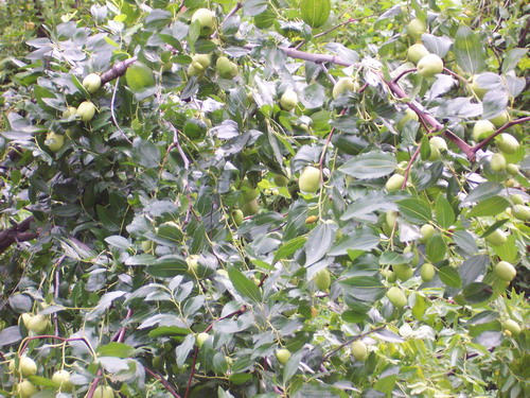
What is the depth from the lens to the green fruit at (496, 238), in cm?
232.0
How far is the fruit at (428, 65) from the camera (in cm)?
225.0
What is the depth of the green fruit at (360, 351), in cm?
227.0
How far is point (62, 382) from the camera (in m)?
2.14
